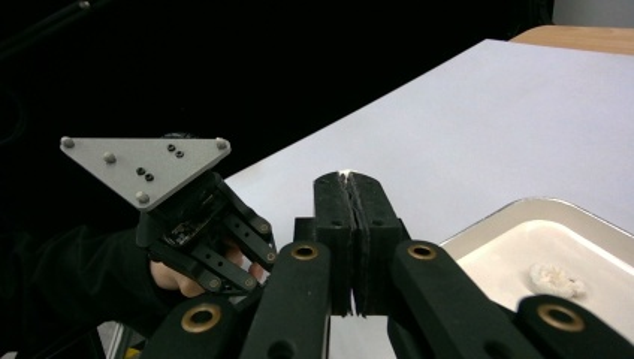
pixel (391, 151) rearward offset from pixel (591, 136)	117mm
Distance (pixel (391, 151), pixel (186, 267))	284mm
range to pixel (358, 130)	488mm
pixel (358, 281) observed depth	84mm
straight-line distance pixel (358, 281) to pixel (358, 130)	420mm
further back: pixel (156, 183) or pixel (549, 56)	Pixel (549, 56)
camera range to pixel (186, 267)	206mm
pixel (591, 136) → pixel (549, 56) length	195mm
